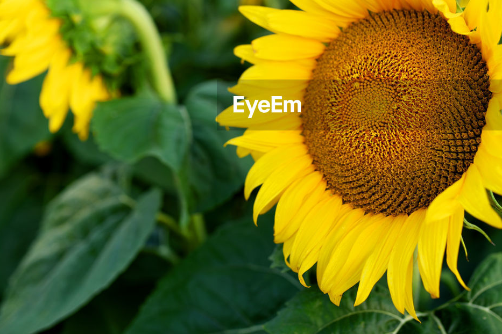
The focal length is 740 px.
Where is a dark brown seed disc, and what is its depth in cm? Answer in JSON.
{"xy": [395, 110], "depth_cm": 45.9}
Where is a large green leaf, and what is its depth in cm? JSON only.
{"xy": [211, 150], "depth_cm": 60.4}
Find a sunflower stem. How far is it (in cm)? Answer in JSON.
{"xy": [142, 29], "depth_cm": 62.7}
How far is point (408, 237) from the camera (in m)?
0.439
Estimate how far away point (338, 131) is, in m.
0.477
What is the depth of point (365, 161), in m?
0.464
